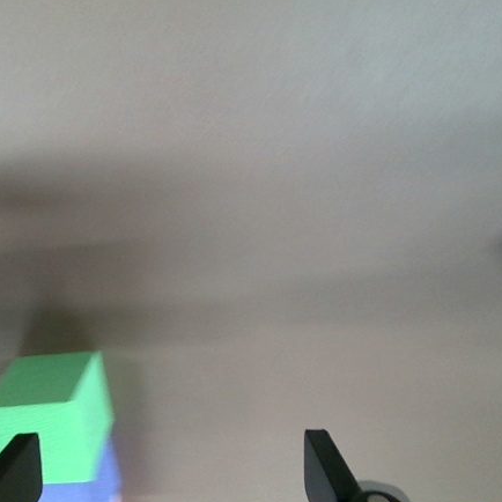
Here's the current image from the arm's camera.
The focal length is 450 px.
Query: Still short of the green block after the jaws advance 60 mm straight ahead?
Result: Yes.
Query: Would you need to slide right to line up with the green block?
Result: No.
